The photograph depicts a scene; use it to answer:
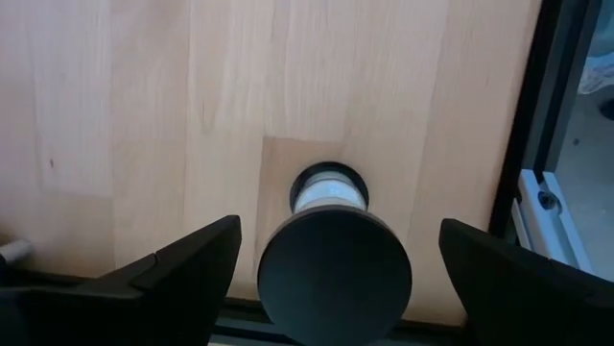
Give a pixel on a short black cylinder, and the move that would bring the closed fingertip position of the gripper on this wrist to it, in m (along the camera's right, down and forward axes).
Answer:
[334,274], offset (-0.003, 0.009, -0.022)

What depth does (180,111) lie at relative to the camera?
0.183m

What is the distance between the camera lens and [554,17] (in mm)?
166

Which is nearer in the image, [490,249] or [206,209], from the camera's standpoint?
[490,249]

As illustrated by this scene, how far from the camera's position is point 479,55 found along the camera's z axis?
0.171m

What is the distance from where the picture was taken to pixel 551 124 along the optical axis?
175 millimetres

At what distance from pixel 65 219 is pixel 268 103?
0.153 meters

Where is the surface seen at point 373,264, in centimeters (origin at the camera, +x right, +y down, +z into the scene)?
(1.8, 2.5, 8.7)

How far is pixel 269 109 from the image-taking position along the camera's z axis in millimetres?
180

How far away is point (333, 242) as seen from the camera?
0.283 ft

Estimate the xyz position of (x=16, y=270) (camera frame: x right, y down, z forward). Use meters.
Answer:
(-0.192, 0.062, 0.202)

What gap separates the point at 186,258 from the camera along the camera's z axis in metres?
0.072

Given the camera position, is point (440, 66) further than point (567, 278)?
Yes

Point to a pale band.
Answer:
[329, 192]

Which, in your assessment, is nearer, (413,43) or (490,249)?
(490,249)

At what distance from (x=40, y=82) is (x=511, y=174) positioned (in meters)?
0.285

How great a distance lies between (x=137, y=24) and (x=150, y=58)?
0.019 m

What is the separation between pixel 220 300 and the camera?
9.0cm

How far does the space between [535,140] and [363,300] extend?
15.4 cm
